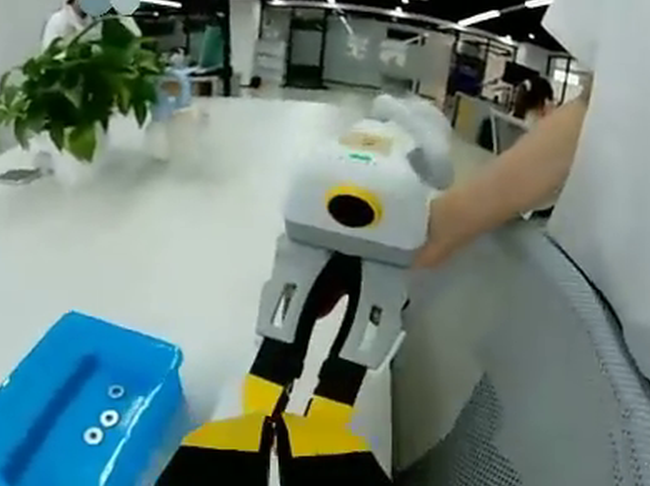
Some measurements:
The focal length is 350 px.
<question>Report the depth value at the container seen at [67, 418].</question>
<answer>The container seen at [67, 418] sits about 201 mm away.</answer>
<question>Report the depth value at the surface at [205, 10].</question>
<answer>The surface at [205, 10] sits about 1611 mm away.</answer>
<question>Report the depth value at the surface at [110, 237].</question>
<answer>The surface at [110, 237] sits about 437 mm away.</answer>
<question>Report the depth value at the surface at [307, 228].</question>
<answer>The surface at [307, 228] sits about 186 mm away.</answer>
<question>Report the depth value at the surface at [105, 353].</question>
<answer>The surface at [105, 353] sits about 252 mm away.</answer>
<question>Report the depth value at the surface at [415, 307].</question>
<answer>The surface at [415, 307] sits about 365 mm away.</answer>
